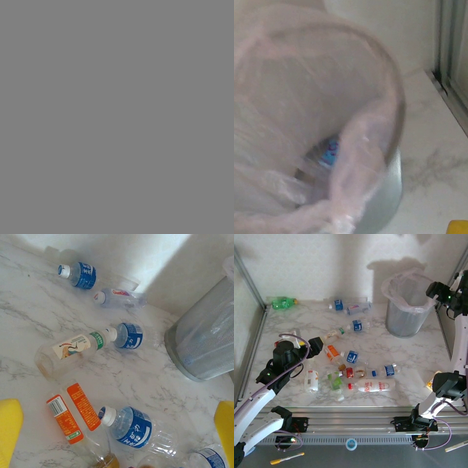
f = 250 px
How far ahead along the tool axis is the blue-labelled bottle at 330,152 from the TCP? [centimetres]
36.4 centimeters.
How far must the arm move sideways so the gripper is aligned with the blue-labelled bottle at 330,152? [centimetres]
Right: 1.5 centimeters.
